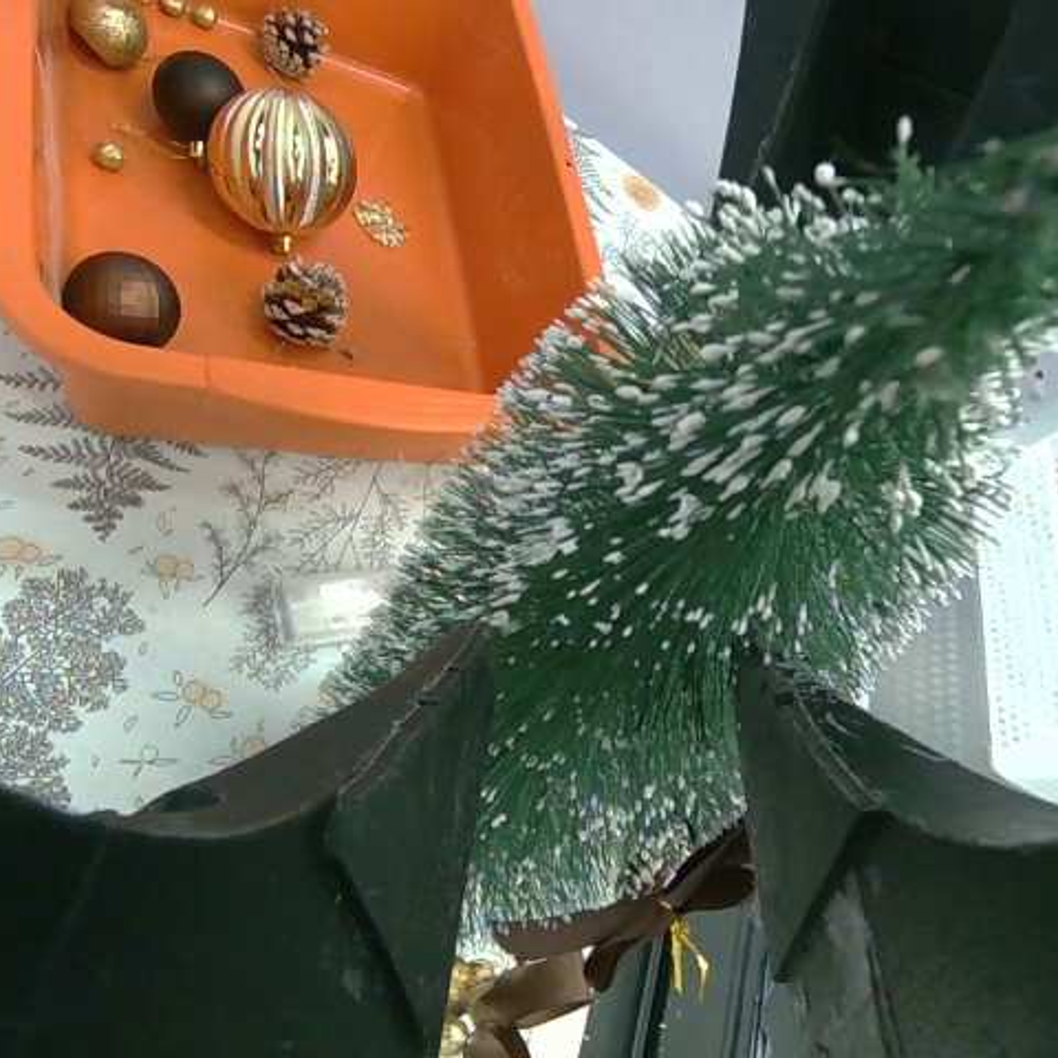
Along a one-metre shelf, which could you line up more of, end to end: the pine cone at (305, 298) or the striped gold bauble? The pine cone.
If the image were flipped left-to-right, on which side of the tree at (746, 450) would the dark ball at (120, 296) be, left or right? Right.
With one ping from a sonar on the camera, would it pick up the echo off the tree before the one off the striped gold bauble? Yes.
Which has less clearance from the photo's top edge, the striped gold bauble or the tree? The striped gold bauble.
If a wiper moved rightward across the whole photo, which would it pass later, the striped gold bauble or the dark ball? The striped gold bauble.
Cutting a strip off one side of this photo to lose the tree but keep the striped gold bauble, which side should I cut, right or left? Right.
